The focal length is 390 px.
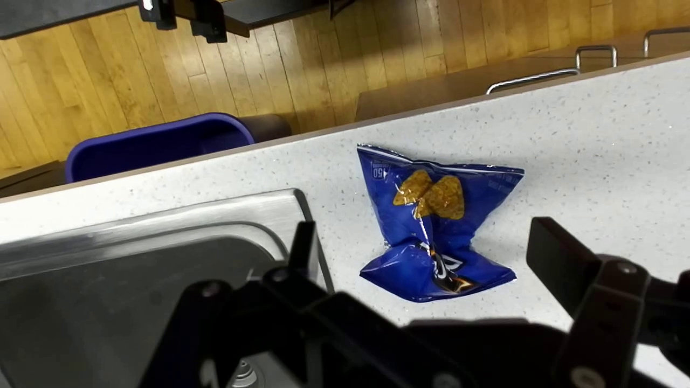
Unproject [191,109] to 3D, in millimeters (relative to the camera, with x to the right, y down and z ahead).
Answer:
(-490, -251, 1225)

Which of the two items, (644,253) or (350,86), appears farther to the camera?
(350,86)

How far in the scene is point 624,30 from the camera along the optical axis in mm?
1108

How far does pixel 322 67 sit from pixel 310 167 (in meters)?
0.875

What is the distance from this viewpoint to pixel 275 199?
0.369 meters

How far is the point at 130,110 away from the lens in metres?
1.236

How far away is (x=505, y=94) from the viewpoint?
1.117 ft

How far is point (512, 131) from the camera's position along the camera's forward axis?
345 millimetres

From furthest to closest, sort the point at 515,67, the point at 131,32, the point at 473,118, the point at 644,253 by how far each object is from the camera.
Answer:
1. the point at 131,32
2. the point at 515,67
3. the point at 644,253
4. the point at 473,118

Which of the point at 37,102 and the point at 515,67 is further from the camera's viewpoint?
the point at 37,102

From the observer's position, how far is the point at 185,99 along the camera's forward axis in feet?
3.991

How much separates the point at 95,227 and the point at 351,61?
91.1cm

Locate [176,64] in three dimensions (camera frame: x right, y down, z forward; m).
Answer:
(-0.518, -0.376, 1.185)

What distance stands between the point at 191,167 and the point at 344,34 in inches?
34.96

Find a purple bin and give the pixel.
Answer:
(161, 145)

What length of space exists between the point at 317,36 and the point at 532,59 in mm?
595

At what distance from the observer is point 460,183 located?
307mm

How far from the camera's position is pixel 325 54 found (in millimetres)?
1156
